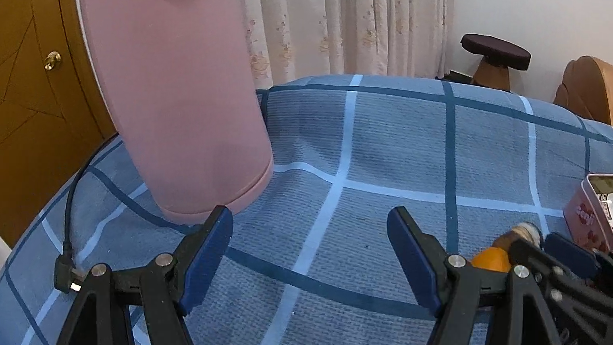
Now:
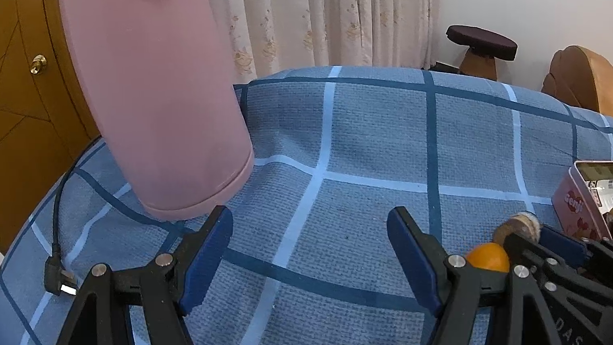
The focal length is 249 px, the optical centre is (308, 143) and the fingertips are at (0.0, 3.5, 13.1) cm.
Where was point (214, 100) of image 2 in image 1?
[237, 104]
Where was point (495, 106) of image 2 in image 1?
[512, 119]
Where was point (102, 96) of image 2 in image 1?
[122, 94]
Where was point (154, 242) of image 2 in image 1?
[170, 245]
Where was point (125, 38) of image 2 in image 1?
[147, 38]
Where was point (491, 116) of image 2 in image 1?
[508, 128]
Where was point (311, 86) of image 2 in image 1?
[332, 94]
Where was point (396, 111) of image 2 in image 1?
[417, 122]
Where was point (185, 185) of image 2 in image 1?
[204, 188]
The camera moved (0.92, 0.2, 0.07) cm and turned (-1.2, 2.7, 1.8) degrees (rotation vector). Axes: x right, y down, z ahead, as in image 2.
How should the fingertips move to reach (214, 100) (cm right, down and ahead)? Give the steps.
In image 1: (237, 104)
Lens distortion: small
Corrected for the turn = (237, 104) rotated by (1.2, -2.7, -1.8) degrees = (223, 100)
Disparity in x = 223 - 214 = 9 px, too small to triangulate
Depth ≈ 18.1 cm
Right of the camera ≈ -7.3 cm
Down from the camera ≈ -3.4 cm
From the fingertips = (right, down, depth) - fingertips = (-7.3, -3.4, 18.1) - (0.0, 3.5, 13.1) = (-7.3, -6.9, 5.0) cm
Between the fingers? no
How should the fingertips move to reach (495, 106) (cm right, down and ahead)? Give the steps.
In image 1: (512, 119)
Lens distortion: too large to triangulate
Depth ≈ 20.6 cm
Right of the camera ≈ 19.9 cm
Down from the camera ≈ -3.9 cm
From the fingertips = (right, down, depth) - fingertips = (19.9, -3.9, 20.6) - (0.0, 3.5, 13.1) = (19.9, -7.4, 7.5) cm
Between the fingers? no
